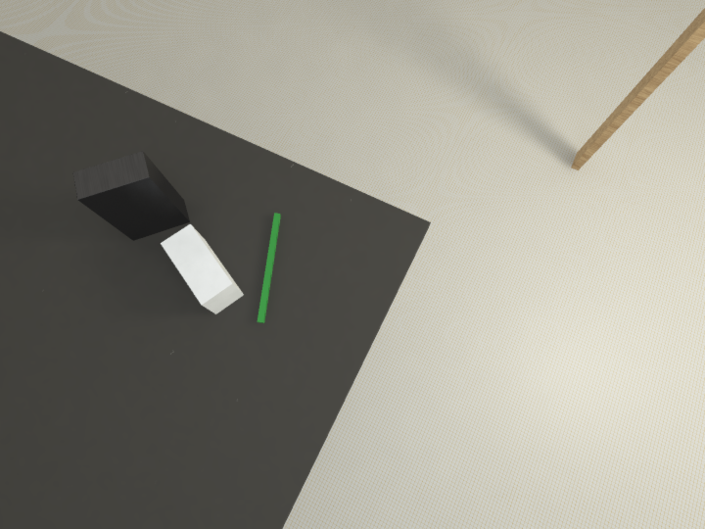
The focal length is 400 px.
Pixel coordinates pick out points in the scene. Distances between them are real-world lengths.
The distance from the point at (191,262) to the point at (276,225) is 14.9 centimeters.
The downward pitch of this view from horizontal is 71°.
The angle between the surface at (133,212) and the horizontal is 90°.
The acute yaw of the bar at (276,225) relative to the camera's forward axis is 6°.
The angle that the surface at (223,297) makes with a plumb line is 0°.
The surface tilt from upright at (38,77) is 90°.
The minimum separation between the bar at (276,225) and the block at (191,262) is 3.0 centimeters.
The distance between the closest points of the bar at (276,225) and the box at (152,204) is 14.3 centimeters.
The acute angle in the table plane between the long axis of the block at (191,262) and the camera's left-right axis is 52°.
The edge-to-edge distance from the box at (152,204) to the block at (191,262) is 4.3 centimeters.
